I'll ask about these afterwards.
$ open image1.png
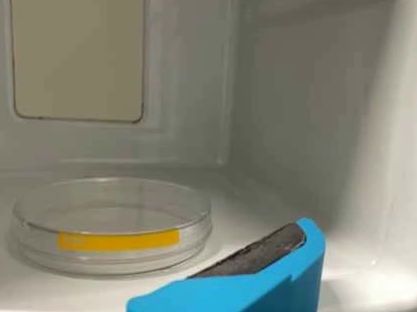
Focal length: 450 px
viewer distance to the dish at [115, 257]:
17.5 cm
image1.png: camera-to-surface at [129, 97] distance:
37.4 cm
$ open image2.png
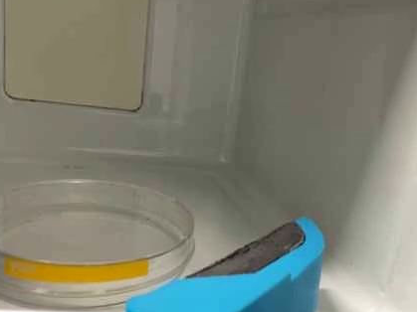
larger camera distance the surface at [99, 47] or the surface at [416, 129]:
the surface at [99, 47]
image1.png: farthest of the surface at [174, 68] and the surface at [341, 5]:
the surface at [174, 68]
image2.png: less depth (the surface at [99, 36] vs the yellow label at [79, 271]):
the yellow label at [79, 271]
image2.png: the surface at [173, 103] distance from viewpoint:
35.0 cm
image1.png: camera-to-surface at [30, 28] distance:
34.6 cm
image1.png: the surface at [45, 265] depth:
18.3 cm
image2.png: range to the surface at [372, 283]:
17.2 cm
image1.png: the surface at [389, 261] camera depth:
18.4 cm
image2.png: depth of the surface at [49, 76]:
33.3 cm
